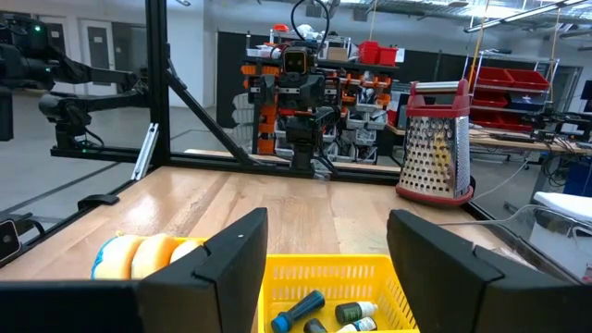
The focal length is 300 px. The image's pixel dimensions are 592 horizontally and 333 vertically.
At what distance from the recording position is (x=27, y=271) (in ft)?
1.158

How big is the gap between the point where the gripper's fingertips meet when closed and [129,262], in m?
0.241

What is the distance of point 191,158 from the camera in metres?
0.783

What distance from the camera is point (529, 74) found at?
3930mm

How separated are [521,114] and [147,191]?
418.1 centimetres

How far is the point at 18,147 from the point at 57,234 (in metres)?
4.225

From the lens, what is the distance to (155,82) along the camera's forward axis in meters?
0.699

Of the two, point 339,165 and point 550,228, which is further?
point 550,228

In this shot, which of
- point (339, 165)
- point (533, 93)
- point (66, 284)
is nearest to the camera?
point (66, 284)

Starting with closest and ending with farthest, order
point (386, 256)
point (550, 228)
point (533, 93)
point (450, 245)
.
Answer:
1. point (450, 245)
2. point (386, 256)
3. point (550, 228)
4. point (533, 93)

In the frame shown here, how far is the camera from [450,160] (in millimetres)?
606

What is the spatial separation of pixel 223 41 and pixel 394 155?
2.753 m

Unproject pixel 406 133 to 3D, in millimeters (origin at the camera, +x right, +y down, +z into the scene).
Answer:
(246, -80, 675)

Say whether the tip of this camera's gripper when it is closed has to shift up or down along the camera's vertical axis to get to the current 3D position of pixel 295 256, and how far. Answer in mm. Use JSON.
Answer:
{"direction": "down", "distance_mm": 79}

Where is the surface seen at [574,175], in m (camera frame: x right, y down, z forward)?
(2.316, 0.051, 2.477)

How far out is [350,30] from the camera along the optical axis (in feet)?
14.482

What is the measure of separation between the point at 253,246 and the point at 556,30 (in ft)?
19.113

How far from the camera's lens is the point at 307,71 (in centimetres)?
60.0

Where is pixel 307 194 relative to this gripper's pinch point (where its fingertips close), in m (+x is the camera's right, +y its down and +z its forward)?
(0.011, 0.038, 0.552)

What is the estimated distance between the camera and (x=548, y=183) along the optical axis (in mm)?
2591

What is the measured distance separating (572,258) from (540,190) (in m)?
1.484

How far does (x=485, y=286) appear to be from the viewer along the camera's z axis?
0.058m

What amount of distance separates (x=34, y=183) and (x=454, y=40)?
5.290 meters

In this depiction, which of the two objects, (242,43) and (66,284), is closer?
(66,284)

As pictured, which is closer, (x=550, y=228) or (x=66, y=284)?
(x=66, y=284)

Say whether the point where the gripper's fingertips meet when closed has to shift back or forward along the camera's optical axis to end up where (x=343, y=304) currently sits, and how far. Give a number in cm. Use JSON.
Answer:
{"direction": "forward", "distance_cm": 21.2}

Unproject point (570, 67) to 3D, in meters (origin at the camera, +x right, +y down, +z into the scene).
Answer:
(3.854, -1.443, 4.197)
